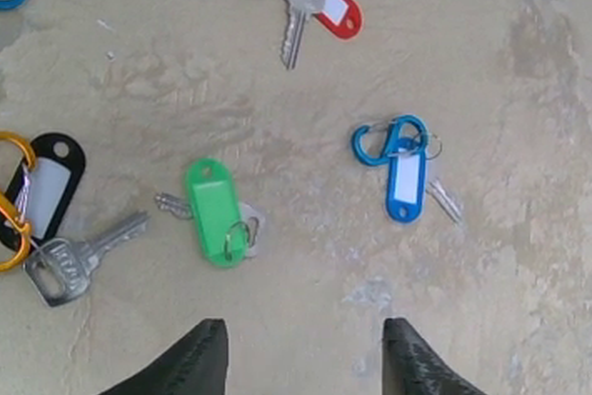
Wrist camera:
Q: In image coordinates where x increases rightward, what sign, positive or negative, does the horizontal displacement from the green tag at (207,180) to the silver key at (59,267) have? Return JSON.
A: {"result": "negative"}
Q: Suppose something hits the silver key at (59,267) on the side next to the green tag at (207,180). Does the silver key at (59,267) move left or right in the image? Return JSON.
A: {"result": "left"}
